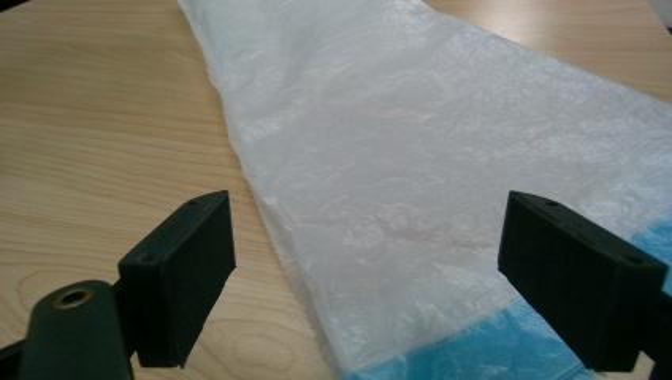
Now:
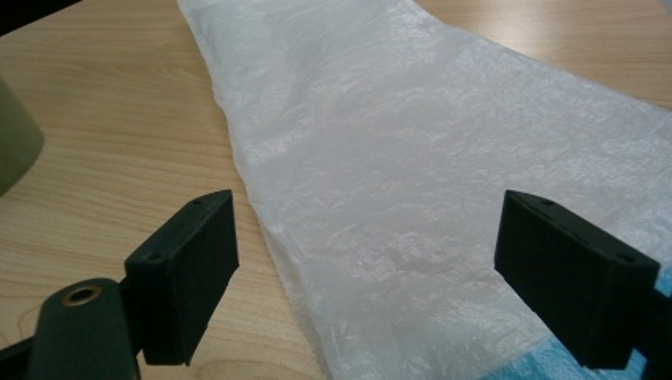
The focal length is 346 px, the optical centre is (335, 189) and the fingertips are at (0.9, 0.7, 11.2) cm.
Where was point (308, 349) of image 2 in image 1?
[299, 308]
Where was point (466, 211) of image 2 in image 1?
[452, 184]
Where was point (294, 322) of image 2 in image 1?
[286, 284]
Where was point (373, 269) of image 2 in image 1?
[362, 237]
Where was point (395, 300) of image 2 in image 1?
[382, 263]
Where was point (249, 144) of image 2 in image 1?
[243, 123]
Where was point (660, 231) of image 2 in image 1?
[629, 202]
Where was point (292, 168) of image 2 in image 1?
[285, 145]
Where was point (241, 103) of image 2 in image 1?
[236, 84]
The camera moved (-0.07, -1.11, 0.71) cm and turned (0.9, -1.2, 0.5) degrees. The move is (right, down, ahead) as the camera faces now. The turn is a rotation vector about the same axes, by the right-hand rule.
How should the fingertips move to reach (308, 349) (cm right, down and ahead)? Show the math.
In image 1: (299, 308)
Lens distortion: small
With the camera's turn undone = (299, 308) rotated by (-0.9, 1.2, -0.5) degrees = (307, 314)
Parallax in y = 314 - 349 = -35 px
Pixels from centre = 314 - 189 = 125 px
Depth = (focal length * move down - pixels from centre * move ahead) / parallax = (346 * (-1.11) - 125 * 0.71) / (-35) = (-384.06 - 88.75) / (-35) = -472.81 / (-35) = 13.5 cm
Right of the camera = (x - centre x) * depth / focal length = (308 - 335) * 13.5 / 346 = -1.1 cm
Down from the camera = (y - centre y) * depth / focal length = (349 - 189) * 13.5 / 346 = 6.2 cm
From the fingertips = (right, down, depth) - fingertips = (-1.1, 6.2, 13.5) - (0.9, 0.7, 11.2) = (-2.0, 5.5, 2.3) cm
Between the fingers? no
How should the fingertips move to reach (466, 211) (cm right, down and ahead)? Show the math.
In image 1: (452, 184)
Lens distortion: small
With the camera's turn undone = (452, 184) rotated by (-0.9, 1.2, -0.5) degrees = (460, 188)
Parallax in y = 188 - 211 = -23 px
Pixels from centre = 188 - 189 = -1 px
Depth = (focal length * move down - pixels from centre * move ahead) / parallax = (346 * (-1.11) - (-1) * 0.71) / (-23) = (-384.06 - (-0.71)) / (-23) = -383.35 / (-23) = 16.7 cm
Right of the camera = (x - centre x) * depth / focal length = (466 - 335) * 16.7 / 346 = 6.3 cm
Down from the camera = (y - centre y) * depth / focal length = (211 - 189) * 16.7 / 346 = 1.1 cm
From the fingertips = (right, down, depth) - fingertips = (6.3, 1.1, 16.7) - (0.9, 0.7, 11.2) = (5.4, 0.4, 5.5) cm
Between the fingers? no
